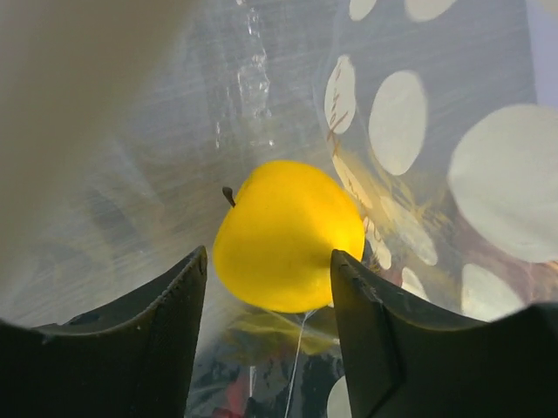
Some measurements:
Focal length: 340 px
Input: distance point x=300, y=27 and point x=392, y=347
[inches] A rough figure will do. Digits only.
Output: 11
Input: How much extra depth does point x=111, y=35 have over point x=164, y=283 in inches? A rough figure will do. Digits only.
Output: 4
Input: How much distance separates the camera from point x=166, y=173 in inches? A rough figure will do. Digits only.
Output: 9
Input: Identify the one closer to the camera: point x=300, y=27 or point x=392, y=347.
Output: point x=392, y=347
